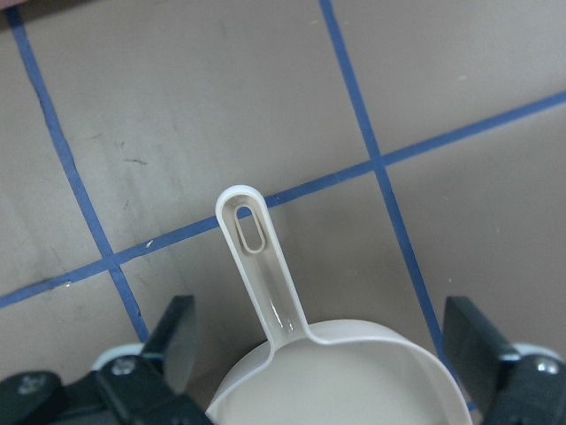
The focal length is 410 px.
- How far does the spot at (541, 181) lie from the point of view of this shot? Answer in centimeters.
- 36.2 cm.
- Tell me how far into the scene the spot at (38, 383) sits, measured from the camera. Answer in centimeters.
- 9.3 cm.
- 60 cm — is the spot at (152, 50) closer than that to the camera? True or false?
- True.
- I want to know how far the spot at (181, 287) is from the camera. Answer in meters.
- 0.349 m.
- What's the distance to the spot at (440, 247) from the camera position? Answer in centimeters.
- 36.1 cm.
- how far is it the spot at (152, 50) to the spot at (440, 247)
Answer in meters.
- 0.300 m.
